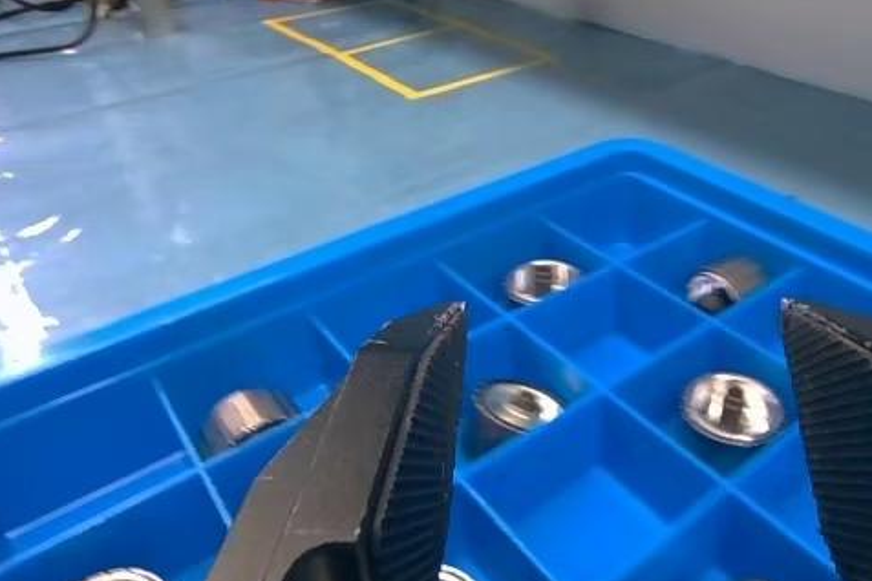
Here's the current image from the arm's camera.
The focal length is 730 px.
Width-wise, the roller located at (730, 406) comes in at 3 centimetres.
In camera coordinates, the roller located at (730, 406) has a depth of 25 centimetres.
